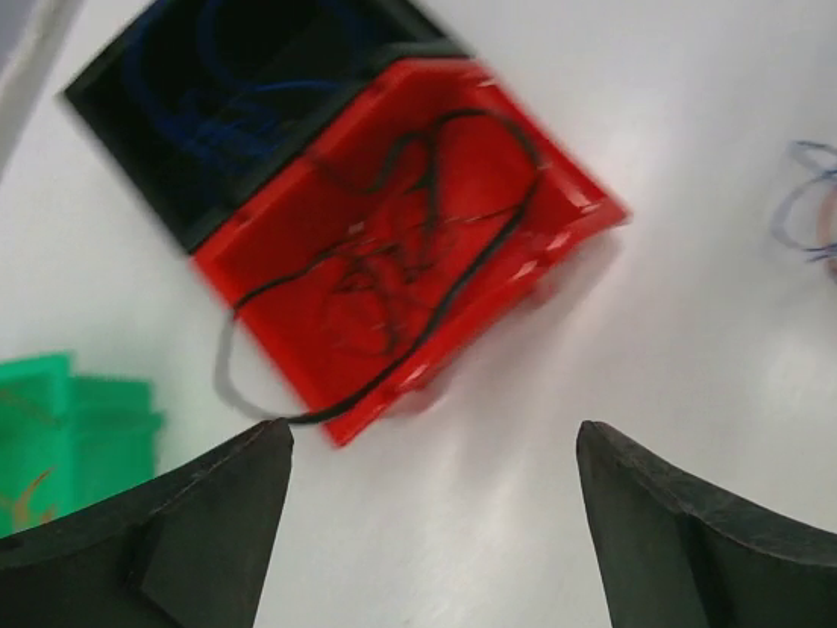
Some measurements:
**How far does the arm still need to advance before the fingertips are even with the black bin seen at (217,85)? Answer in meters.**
0.263 meters

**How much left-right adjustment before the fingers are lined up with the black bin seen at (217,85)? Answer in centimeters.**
left by 13.3 centimeters

